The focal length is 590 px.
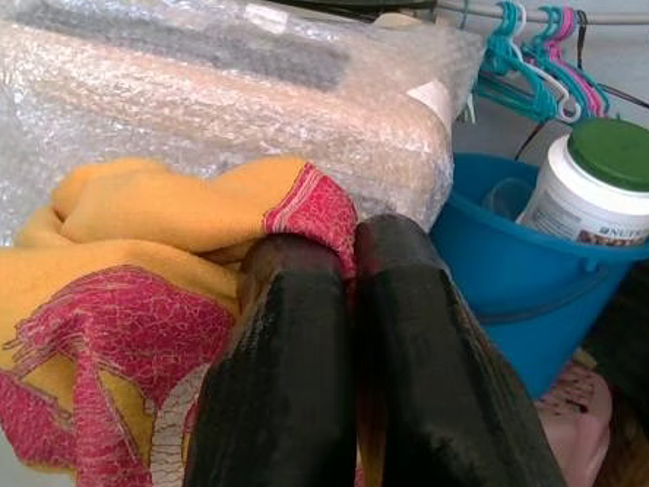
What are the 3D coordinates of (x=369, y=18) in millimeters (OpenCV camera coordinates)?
(58, -294, 765)

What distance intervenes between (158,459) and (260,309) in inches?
1.35

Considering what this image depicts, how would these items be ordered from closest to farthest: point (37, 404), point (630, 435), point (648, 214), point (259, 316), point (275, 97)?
point (259, 316) < point (37, 404) < point (275, 97) < point (648, 214) < point (630, 435)

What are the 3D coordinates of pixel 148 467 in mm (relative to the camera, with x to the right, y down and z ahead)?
(-26, 33, 88)

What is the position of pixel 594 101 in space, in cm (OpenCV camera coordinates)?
(34.3, -18.1, 76.7)

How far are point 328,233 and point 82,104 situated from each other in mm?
405

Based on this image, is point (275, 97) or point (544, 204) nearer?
point (275, 97)

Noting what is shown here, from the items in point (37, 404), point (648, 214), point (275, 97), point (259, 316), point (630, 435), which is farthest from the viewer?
point (630, 435)

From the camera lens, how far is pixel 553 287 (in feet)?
2.160

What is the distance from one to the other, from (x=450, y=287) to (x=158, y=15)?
476mm

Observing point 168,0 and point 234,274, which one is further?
point 168,0

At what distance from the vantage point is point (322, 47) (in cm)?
48.7

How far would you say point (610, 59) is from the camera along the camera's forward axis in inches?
36.28

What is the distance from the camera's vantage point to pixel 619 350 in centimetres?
87.0

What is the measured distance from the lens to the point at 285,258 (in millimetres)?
81

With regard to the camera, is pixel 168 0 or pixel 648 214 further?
pixel 648 214

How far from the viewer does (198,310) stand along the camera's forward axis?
9.1 centimetres

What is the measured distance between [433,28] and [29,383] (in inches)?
21.59

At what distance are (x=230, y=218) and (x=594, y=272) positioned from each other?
0.627 metres

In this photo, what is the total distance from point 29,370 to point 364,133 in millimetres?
363

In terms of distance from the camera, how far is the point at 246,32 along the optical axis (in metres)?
0.486

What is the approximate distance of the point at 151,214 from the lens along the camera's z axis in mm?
96

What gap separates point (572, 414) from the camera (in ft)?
2.554
